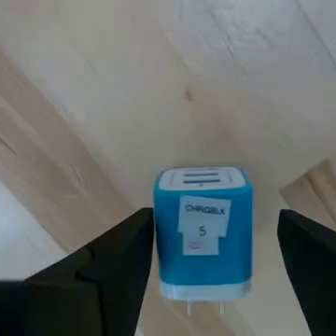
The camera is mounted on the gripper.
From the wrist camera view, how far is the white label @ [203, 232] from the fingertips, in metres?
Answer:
~0.024 m
